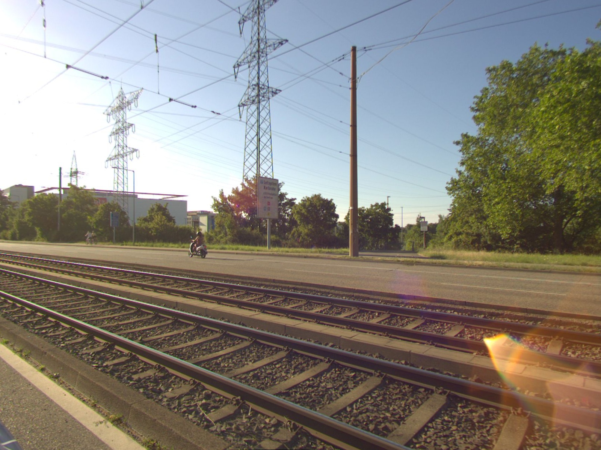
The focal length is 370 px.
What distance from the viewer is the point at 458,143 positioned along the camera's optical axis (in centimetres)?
3691

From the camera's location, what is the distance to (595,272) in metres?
14.5

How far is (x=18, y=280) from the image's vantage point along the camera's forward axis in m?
12.1

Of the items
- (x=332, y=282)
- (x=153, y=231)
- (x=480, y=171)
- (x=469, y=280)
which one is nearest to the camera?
(x=332, y=282)

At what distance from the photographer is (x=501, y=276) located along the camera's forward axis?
13.1 meters

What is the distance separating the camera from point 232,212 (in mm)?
44325

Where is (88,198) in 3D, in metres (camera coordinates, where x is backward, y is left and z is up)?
(-57.77, 33.88, 4.13)

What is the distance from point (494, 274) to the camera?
14.2 meters

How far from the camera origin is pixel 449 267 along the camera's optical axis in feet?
56.4

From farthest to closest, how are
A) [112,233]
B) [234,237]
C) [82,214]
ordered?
[82,214]
[112,233]
[234,237]

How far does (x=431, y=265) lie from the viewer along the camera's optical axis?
1805 centimetres

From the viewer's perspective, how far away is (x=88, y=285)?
10259 millimetres

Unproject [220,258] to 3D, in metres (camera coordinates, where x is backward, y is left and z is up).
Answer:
(-21.91, 4.75, -1.94)

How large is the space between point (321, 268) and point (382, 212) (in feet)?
129

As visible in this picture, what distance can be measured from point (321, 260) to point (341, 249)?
27.7 ft

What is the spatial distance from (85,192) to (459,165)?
52.3 meters

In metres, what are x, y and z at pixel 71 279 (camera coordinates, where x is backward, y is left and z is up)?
(-11.24, 7.16, -1.66)

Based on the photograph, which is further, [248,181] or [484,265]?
[248,181]

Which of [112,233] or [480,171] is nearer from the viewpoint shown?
[480,171]

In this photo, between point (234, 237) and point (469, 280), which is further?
point (234, 237)

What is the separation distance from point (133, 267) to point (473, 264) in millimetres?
14625

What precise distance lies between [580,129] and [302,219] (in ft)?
71.5

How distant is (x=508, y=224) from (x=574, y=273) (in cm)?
1660
